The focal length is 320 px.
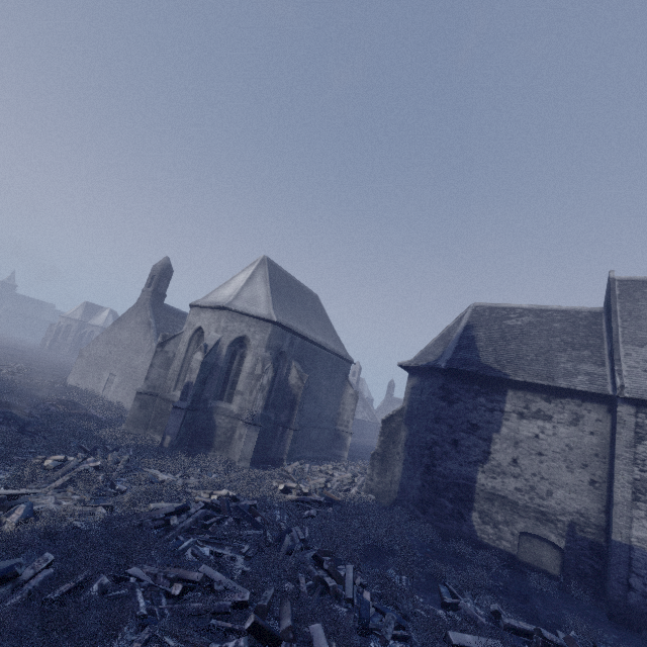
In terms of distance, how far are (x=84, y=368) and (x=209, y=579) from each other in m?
30.1

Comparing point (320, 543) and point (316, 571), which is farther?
point (320, 543)

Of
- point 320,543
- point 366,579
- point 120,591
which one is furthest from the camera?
point 320,543

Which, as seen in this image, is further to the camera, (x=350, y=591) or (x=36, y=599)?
(x=350, y=591)

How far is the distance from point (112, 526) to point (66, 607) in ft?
9.08

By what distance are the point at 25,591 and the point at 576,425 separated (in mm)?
15988

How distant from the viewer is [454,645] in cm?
609

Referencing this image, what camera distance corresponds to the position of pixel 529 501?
40.5ft

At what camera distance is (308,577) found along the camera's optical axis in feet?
25.0

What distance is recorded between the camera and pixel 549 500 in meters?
12.1

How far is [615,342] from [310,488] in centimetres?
1380

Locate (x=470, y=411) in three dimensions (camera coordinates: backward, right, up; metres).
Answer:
(-14.30, 6.50, -3.91)

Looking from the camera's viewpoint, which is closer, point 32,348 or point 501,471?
point 501,471

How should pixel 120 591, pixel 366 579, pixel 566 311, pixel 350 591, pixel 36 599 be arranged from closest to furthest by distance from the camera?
pixel 36 599 → pixel 120 591 → pixel 350 591 → pixel 366 579 → pixel 566 311

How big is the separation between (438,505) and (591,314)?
460 inches

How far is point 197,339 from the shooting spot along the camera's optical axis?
59.4ft

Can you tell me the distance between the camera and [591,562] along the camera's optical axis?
11078 mm

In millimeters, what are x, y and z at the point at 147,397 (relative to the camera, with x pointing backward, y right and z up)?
(-17000, -9270, -3905)

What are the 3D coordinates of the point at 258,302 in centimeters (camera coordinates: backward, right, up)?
(-1844, -372, 118)

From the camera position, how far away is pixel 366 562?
29.6ft

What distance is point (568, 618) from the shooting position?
866 cm

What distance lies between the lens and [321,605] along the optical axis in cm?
658

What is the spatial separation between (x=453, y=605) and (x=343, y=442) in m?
16.3
